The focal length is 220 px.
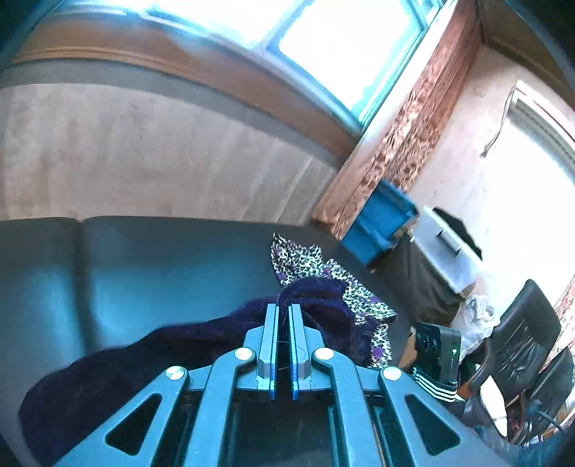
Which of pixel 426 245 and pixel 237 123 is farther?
pixel 426 245

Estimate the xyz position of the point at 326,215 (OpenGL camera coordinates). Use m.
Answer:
(0.206, 0.145, -1.051)

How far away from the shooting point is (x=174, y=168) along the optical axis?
1.853ft

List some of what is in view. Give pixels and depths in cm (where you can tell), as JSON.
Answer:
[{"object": "window", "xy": [323, 47]}, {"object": "dark purple velvet garment", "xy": [173, 352]}, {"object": "white box", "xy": [446, 248], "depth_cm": 76.1}, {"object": "leopard-print garment", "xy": [323, 272]}, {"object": "beige wall", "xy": [151, 151], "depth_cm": 48.4}, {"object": "black chair", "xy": [521, 345]}]

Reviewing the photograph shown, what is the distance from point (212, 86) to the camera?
0.460m

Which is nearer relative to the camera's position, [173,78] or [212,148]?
[173,78]

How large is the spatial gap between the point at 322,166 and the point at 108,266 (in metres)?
0.893

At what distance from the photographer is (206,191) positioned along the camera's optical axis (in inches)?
27.08

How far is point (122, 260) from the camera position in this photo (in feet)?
1.023

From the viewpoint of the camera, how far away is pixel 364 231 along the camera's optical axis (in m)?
1.034

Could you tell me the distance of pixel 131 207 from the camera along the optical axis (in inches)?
21.59

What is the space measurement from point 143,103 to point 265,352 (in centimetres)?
59.5

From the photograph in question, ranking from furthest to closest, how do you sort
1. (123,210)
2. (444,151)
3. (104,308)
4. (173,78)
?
(444,151) > (123,210) > (173,78) > (104,308)

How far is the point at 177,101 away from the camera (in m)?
0.435

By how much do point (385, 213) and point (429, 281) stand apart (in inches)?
15.39

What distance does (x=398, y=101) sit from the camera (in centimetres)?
78.3

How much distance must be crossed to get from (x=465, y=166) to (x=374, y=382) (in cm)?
167.3

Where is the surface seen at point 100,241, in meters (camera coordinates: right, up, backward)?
(-0.334, 0.007, -0.306)
